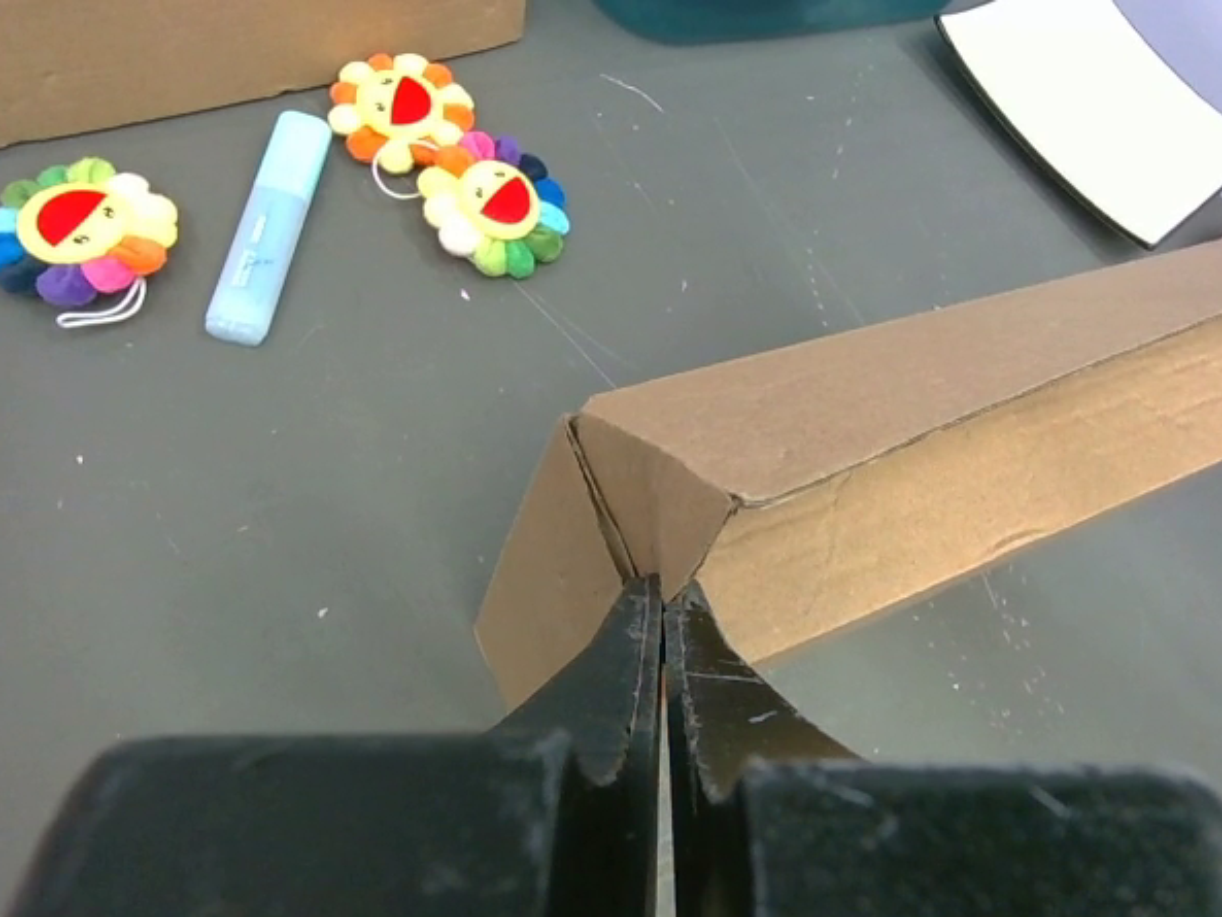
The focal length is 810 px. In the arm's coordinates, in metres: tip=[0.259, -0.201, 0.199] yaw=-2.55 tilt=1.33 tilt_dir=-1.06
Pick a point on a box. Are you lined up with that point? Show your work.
Box: at (660, 489)
Where the gripper would land, going straight down: (664, 599)
Gap right in the image ≈ -0.004 m
Gap up in the image ≈ 0.017 m
Image right, in the arm's axes = (cos(yaw), sin(yaw)) = (cos(-2.55), sin(-2.55)) = (-0.830, -0.558)
Image up, in the arm's axes = (-sin(yaw), cos(yaw)) = (0.558, -0.830)
Move = gap right × image right + gap up × image up = -0.004 × (-0.830, -0.558) + 0.017 × (0.558, -0.830) = (0.013, -0.012) m
Target = tip + move = (0.259, -0.201) + (0.013, -0.012) = (0.272, -0.213) m
Distance to move = √(0.013² + (-0.012)²) = 0.018 m
Lined up (within 0.02 m)? 0.018 < 0.02, so yes
